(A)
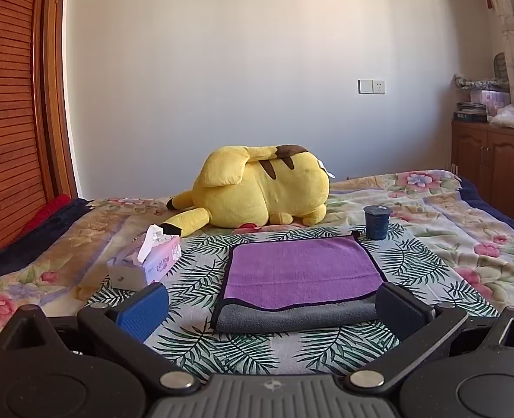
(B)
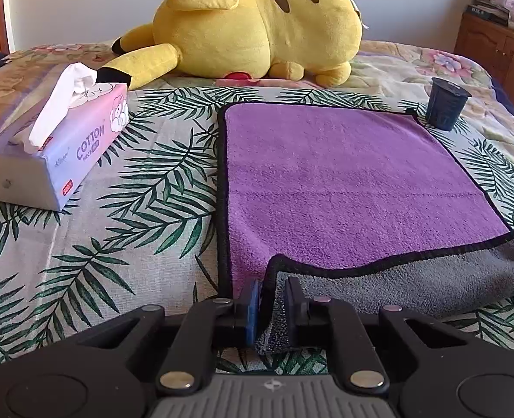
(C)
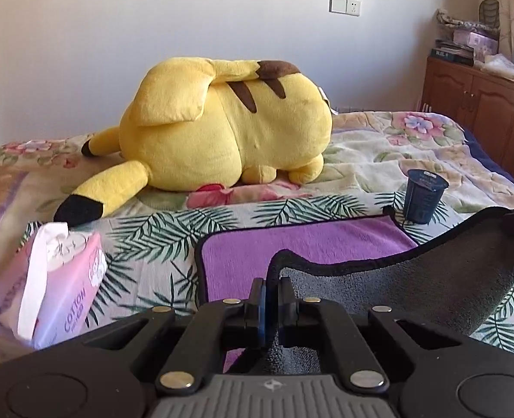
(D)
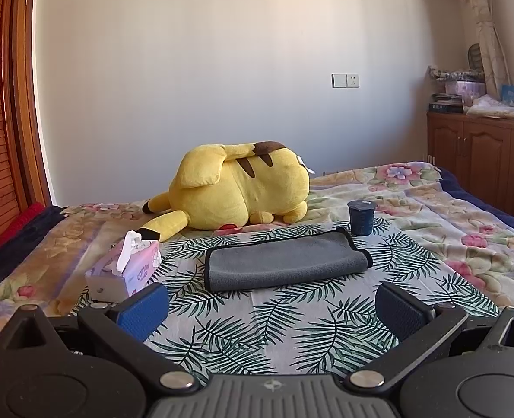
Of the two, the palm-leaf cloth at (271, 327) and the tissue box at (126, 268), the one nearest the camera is the palm-leaf cloth.
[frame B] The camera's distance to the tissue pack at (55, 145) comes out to two hundred seven millimetres.
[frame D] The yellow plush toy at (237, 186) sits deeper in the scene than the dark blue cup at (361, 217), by one hundred sixty-six millimetres.
